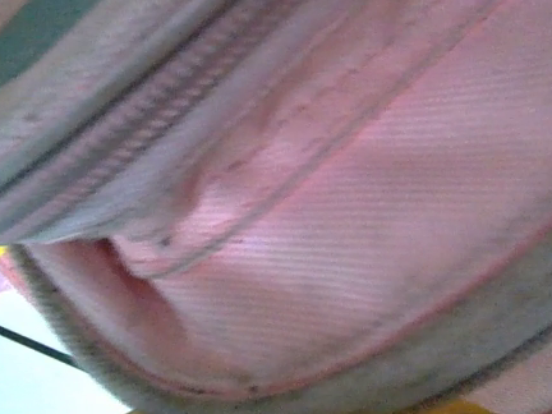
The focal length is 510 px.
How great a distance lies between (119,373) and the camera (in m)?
0.071

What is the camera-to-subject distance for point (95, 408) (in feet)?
0.737

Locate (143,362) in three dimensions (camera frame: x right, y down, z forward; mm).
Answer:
(-18, 21, 71)

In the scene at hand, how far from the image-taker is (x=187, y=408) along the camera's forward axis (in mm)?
67

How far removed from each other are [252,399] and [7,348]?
214mm

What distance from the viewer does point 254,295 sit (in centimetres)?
6.5

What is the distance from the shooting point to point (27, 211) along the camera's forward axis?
6.8cm

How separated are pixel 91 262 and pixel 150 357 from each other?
0.67 inches

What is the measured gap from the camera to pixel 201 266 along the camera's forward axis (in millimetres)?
68

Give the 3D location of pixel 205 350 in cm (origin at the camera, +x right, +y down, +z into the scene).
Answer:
(-0.9, 1.9, 6.8)

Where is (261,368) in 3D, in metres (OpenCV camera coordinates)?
(-0.002, 0.020, 0.065)

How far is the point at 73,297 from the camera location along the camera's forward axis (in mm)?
77

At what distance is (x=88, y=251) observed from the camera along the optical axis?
7.6 centimetres

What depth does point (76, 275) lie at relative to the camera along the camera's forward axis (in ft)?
0.251

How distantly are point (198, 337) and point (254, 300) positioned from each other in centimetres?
1.0
